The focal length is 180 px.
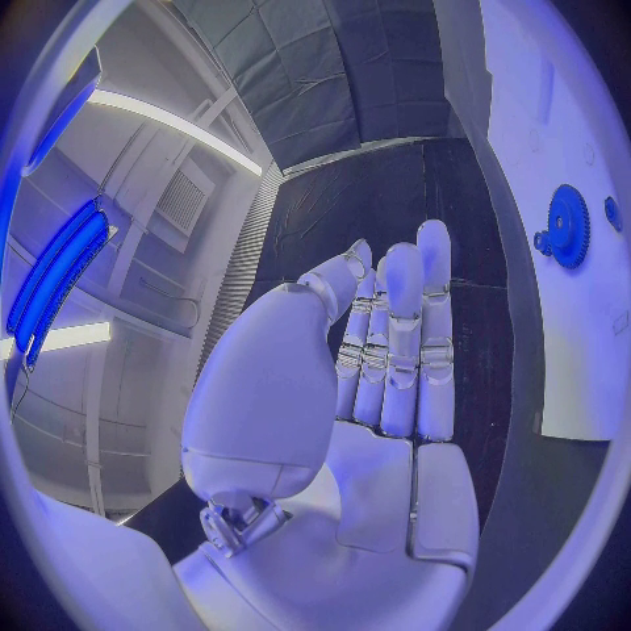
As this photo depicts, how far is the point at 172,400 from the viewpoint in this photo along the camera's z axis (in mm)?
1158

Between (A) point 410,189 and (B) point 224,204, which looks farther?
(B) point 224,204

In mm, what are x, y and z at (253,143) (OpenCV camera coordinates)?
(-955, -1988, 1995)

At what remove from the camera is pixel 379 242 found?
804mm

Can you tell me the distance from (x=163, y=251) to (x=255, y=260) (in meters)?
1.037

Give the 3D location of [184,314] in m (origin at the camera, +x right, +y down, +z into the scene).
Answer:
(-1.230, -0.016, 1.350)

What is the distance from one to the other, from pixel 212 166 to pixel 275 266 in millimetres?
1543

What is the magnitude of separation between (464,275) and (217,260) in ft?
5.645

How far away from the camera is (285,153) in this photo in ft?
3.888

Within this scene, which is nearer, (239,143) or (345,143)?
(345,143)

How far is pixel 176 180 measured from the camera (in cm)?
118.8

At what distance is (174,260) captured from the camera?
1355 millimetres

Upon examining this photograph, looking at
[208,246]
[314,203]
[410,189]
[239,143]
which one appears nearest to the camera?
[410,189]

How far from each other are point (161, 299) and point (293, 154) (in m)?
1.556

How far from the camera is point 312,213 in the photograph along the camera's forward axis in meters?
1.053

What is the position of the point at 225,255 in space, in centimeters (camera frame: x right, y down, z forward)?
(-80.6, -42.0, 136.7)

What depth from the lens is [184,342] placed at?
4.113ft

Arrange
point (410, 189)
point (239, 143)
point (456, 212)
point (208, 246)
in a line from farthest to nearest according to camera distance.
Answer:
point (239, 143) → point (208, 246) → point (410, 189) → point (456, 212)

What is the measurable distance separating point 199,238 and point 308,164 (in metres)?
1.209

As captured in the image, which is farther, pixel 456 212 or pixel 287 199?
pixel 287 199

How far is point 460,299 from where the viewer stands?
620 millimetres

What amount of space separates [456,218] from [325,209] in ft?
2.404

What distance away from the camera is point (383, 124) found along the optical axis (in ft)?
2.902
